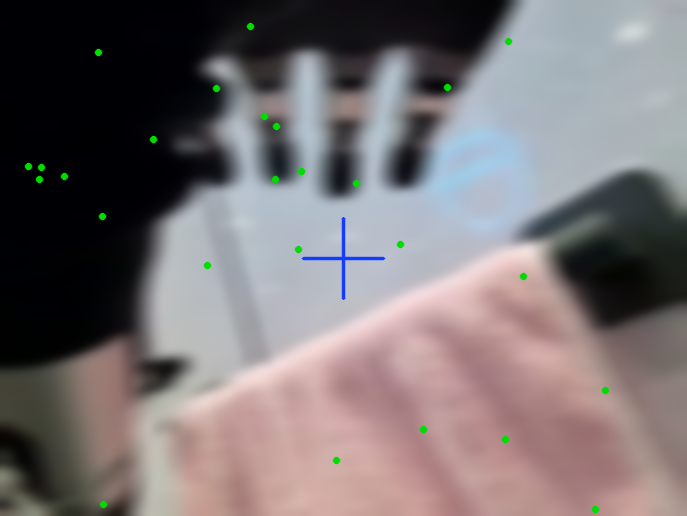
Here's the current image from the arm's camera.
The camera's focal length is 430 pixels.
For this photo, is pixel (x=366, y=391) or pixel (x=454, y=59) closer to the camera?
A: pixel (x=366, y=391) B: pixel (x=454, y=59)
B
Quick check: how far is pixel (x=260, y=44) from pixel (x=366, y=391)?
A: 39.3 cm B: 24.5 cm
B
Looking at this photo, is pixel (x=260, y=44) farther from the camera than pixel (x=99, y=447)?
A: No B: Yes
B
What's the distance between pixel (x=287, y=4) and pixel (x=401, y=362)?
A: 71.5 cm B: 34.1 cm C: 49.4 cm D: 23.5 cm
D
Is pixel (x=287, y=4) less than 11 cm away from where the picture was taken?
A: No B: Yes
B
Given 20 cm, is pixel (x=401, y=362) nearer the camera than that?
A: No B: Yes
A
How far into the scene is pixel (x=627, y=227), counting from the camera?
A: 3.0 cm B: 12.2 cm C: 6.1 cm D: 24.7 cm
D
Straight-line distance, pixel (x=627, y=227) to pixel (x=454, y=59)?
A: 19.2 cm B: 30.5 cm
A
